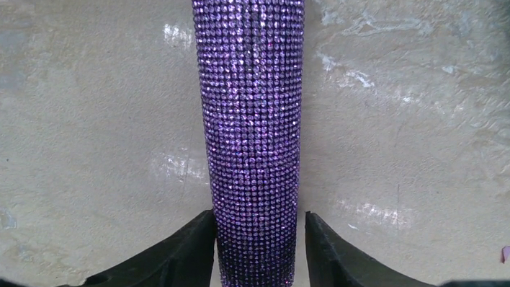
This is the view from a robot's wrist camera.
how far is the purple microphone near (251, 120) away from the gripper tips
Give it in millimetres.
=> approx 57 millimetres
